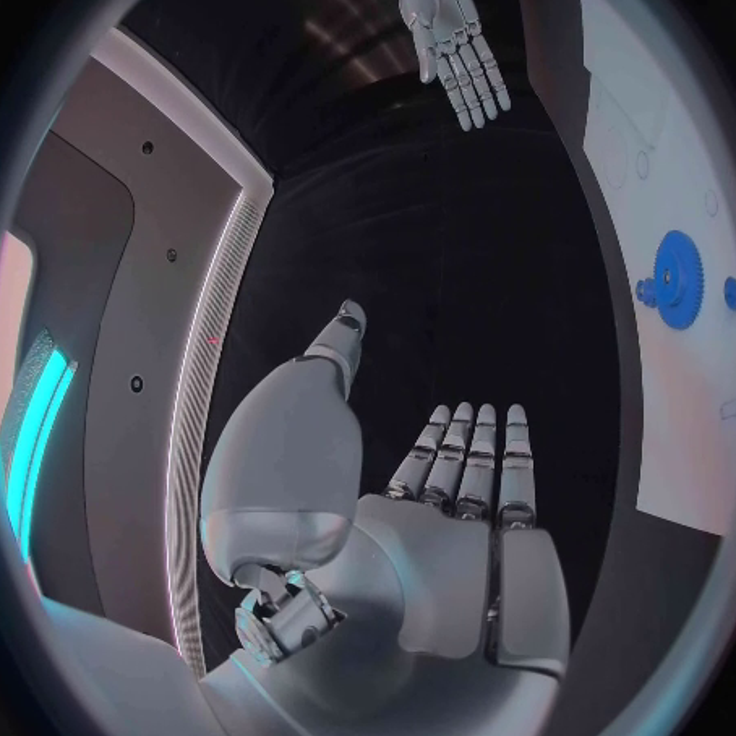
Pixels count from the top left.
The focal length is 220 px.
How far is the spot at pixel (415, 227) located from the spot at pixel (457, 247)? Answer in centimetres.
18.7 cm
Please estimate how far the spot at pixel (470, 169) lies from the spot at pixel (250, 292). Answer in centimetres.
141.9 cm
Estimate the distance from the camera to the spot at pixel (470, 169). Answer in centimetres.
67.1 cm
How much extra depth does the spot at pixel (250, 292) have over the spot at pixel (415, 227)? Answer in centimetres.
61.4 cm
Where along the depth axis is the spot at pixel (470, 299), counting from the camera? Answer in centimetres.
59.5 cm
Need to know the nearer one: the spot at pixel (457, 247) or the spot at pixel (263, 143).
the spot at pixel (457, 247)
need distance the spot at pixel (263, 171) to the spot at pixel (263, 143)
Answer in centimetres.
21.4 cm
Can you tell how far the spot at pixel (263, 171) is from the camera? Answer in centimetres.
148.3 cm
